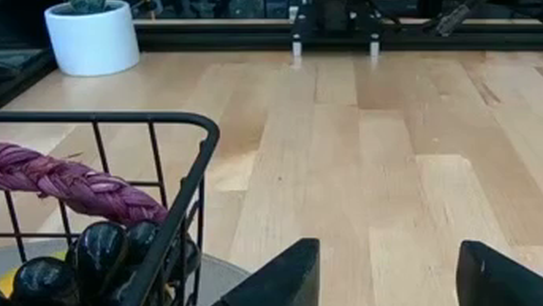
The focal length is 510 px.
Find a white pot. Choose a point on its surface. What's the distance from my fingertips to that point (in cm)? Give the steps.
Where the fingertips would meet: at (392, 264), depth ≈ 11.0 cm
White pot: at (95, 48), depth ≈ 68.9 cm
Forward = object depth − fingertip depth = 68.9 − 11.0 = 57.9 cm
Right of the fingertips ≈ -34.8 cm
Down from the fingertips ≈ -19.1 cm
Total distance = √(forward² + right² + down²) = √(57.9² + (-34.8)² + (-19.1)²) = 70.2 cm
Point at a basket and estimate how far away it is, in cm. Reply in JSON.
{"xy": [152, 278], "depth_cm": 14.4}
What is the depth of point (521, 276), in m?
0.085
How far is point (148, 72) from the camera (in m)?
0.709
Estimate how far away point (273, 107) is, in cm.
60.3
